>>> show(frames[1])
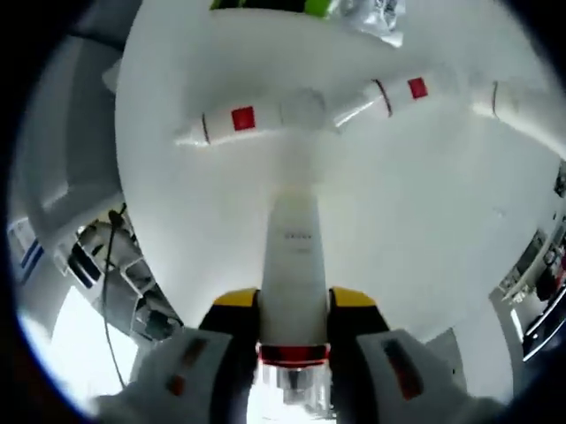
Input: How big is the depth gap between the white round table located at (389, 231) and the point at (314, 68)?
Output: Approximately 3.0 inches.
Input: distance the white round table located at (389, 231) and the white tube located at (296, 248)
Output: Approximately 5.0 inches.
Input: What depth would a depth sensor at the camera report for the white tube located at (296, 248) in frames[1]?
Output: Approximately 4.4 inches.
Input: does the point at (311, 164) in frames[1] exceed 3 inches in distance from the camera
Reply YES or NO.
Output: YES.
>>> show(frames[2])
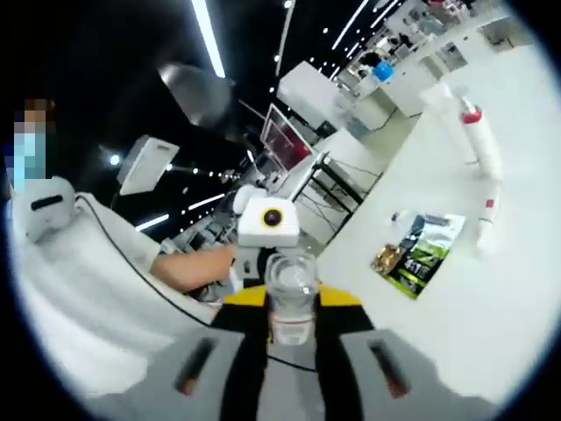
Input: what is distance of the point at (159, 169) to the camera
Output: Approximately 97.1 inches.
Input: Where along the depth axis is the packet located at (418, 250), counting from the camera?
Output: Approximately 10.0 inches.
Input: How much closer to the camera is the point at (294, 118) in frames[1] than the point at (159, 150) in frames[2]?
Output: 79.2 inches.
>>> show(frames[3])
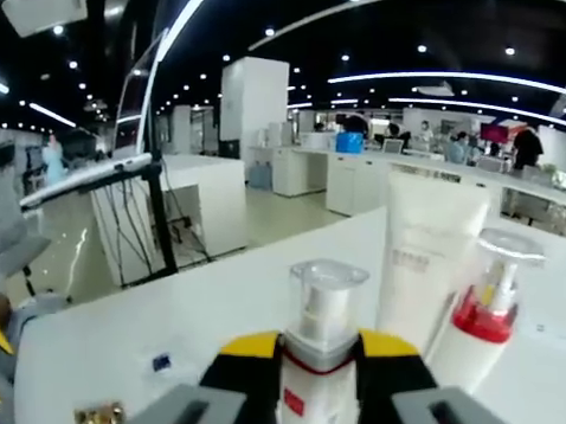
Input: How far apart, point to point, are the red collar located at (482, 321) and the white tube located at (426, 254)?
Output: Approximately 1.9 inches.
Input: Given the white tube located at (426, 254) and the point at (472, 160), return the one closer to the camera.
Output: The white tube located at (426, 254).
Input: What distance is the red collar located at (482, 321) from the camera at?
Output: Approximately 3.2 inches.
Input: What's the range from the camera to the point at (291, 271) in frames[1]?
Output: Approximately 3.9 inches.
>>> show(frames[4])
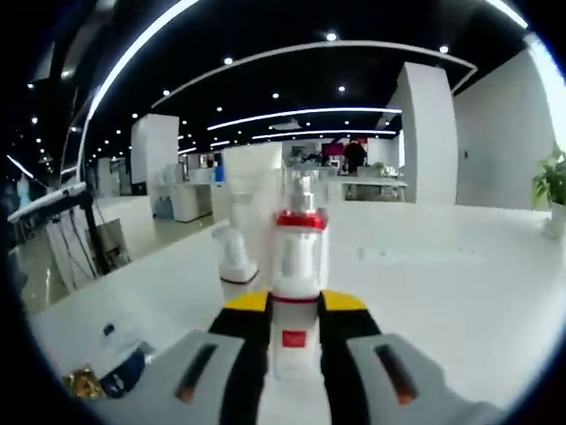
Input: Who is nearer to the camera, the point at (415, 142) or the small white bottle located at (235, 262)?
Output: The small white bottle located at (235, 262).
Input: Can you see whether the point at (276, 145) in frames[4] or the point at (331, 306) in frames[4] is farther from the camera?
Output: The point at (276, 145) in frames[4].
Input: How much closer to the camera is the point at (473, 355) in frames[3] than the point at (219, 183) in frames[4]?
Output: 107.1 inches.
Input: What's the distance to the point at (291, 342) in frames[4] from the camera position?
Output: Approximately 3.7 inches.
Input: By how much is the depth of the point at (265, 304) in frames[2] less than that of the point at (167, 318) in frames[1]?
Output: 39.3 inches.
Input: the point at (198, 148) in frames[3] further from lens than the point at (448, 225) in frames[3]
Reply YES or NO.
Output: YES.
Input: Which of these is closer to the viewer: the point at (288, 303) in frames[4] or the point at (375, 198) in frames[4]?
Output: The point at (288, 303) in frames[4].
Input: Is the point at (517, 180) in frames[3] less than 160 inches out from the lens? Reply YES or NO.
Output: YES.
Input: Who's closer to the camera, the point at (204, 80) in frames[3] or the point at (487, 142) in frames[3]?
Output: The point at (487, 142) in frames[3].
